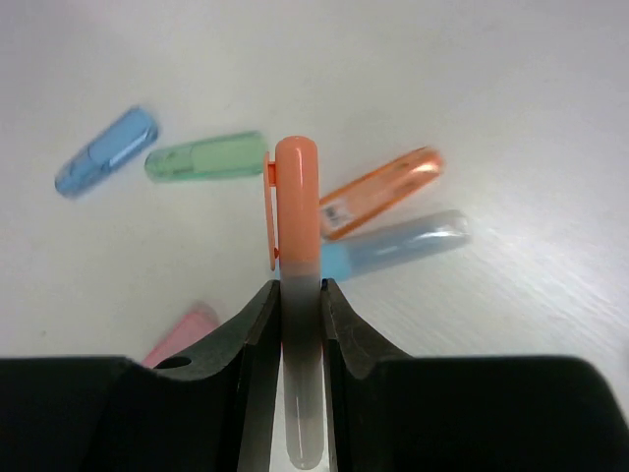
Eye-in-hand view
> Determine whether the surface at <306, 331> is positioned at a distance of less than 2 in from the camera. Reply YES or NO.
NO
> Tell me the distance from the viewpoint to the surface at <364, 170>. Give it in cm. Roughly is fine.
24 cm
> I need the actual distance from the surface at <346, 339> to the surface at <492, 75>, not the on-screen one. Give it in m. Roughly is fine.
0.22 m
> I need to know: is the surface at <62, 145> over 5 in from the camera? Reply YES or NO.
YES
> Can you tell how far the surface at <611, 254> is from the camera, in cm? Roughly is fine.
22 cm
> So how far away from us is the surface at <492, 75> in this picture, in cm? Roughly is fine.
24 cm
